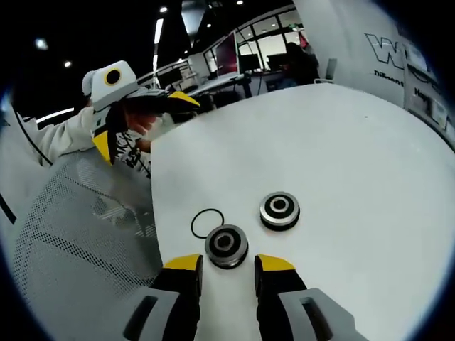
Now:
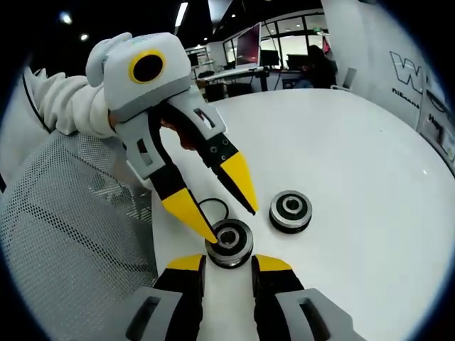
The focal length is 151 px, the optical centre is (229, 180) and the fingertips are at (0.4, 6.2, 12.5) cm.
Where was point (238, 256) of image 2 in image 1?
[234, 257]
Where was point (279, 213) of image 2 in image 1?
[267, 214]
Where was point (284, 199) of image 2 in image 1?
[271, 200]
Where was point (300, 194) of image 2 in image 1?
[286, 193]
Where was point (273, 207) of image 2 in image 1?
[262, 209]
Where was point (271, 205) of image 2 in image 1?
[260, 208]
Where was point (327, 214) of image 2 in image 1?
[315, 209]
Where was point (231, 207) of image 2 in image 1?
[224, 214]
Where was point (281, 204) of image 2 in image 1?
[269, 206]
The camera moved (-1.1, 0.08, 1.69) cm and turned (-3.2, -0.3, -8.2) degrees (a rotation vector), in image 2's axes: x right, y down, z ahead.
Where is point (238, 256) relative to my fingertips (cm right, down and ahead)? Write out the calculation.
Same point in image 1: (234, 257)
Lens distortion: small
With the camera's turn undone = (234, 257) rotated by (3.2, 0.3, 8.2) degrees = (224, 247)
Disparity in x = 224 - 238 = -14 px
Pixels from centre = 224 - 229 = -5 px
Depth = (focal length * move right - pixels from centre * move ahead) / disparity = (151 * (-1.1) - (-5) * 1.69) / (-14) = (-166.1 - (-8.45)) / (-14) = -157.65 / (-14) = 11.3 cm
Right of the camera ~ 0.8 cm
Down from the camera ~ 6.3 cm
From the fingertips = (right, down, depth) - fingertips = (0.8, 6.3, 11.3) - (0.4, 6.2, 12.5) = (0.4, 0.1, -1.2) cm
Is that point where the fingertips would close? yes
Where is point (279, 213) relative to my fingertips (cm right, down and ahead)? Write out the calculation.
Same point in image 1: (267, 214)
Lens distortion: small
With the camera's turn undone = (267, 214) rotated by (3.2, 0.3, 8.2) degrees = (263, 210)
Disparity in x = 263 - 279 = -16 px
Pixels from centre = 263 - 229 = 34 px
Depth = (focal length * move right - pixels from centre * move ahead) / disparity = (151 * (-1.1) - 34 * 1.69) / (-16) = (-166.1 - 57.46) / (-16) = -223.56 / (-16) = 14.0 cm
Right of the camera ~ 4.9 cm
Down from the camera ~ 3.2 cm
From the fingertips = (right, down, depth) - fingertips = (4.9, 3.2, 14.0) - (0.4, 6.2, 12.5) = (4.5, -3.0, 1.5) cm
Is that point where the fingertips would close? no
